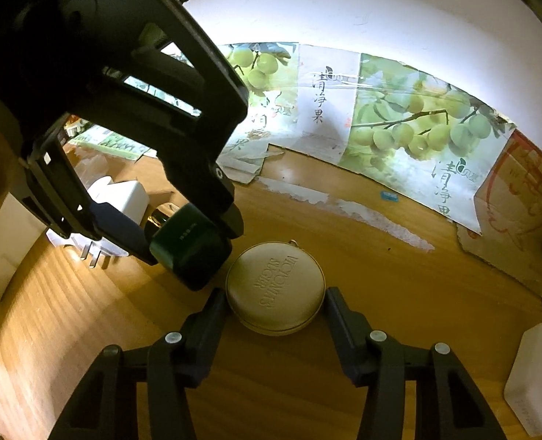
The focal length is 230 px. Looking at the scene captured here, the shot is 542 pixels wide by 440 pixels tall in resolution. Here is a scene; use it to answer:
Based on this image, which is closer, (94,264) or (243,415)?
(243,415)

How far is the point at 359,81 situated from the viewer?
0.165 metres

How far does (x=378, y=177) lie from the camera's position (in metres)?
0.189

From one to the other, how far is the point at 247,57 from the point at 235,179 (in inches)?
5.43

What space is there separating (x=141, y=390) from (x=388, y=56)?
293 mm

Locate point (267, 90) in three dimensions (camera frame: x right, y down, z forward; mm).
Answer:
(-4, -139, 215)

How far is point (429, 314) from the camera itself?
0.354 ft

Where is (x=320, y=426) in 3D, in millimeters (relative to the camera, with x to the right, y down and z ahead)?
(24, 101, 75)

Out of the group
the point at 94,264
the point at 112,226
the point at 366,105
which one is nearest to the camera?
the point at 112,226

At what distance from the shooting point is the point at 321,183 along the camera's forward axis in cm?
18.5

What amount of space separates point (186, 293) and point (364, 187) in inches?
6.32

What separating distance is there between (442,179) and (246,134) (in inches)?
8.50

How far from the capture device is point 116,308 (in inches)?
4.57

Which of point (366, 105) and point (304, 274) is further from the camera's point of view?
point (366, 105)

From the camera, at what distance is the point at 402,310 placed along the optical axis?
0.368 ft

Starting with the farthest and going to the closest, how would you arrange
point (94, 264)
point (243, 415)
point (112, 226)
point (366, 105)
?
point (366, 105), point (94, 264), point (112, 226), point (243, 415)

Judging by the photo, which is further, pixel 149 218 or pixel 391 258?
pixel 391 258

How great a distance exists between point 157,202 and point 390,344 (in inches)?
7.49

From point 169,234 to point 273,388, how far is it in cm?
9.2

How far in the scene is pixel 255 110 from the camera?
24.1cm

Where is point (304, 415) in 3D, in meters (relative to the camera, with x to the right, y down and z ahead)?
(0.016, 0.096, 0.079)

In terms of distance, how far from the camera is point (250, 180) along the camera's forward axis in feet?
0.608

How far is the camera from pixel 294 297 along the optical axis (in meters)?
0.105
